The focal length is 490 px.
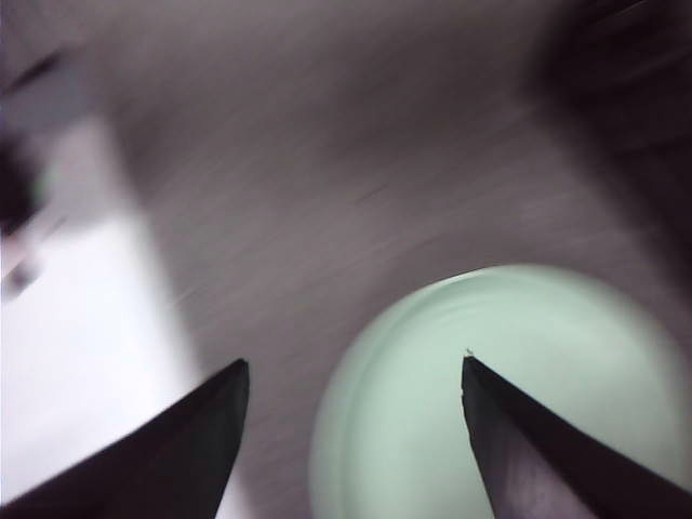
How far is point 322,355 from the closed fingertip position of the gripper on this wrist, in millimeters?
177

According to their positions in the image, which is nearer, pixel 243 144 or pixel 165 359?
pixel 165 359

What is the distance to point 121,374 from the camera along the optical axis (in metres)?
0.299

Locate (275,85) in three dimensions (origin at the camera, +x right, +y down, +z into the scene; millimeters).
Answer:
(-60, -129, 367)

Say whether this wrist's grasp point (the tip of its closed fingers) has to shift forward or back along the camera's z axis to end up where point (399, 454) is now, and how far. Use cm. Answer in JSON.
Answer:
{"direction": "forward", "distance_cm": 14.8}

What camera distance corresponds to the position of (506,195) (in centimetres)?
32.6

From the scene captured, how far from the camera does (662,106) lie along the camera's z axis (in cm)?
30.3

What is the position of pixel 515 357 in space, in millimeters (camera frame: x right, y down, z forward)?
(93, 58, 284)

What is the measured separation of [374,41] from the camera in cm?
37.4

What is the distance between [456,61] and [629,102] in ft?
0.397

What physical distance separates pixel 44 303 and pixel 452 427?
0.267 metres

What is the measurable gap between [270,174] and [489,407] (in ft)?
0.898

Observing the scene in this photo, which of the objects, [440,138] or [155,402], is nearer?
[155,402]

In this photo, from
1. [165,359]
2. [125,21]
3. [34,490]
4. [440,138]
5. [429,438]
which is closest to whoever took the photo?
[34,490]

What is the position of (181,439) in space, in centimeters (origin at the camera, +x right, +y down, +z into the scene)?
(-3.0, 3.1, 8.5)

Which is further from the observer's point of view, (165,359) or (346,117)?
(346,117)

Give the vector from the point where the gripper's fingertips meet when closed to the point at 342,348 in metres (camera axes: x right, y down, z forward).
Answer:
(-0.009, 0.026, 0.174)

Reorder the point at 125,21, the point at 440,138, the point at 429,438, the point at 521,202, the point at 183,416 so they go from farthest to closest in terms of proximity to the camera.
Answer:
the point at 125,21
the point at 440,138
the point at 521,202
the point at 429,438
the point at 183,416

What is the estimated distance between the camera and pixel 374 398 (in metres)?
0.284

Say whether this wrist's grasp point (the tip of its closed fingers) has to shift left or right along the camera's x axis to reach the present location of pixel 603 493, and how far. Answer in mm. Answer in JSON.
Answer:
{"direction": "right", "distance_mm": 33}

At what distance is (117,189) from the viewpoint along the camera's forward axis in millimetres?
344

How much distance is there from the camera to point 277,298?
311 millimetres

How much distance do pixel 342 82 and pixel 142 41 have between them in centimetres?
16.5

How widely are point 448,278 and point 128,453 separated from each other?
0.247m

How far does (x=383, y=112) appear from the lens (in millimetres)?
354

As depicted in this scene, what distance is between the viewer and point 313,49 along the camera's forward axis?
375mm

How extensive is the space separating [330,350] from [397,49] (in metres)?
0.232
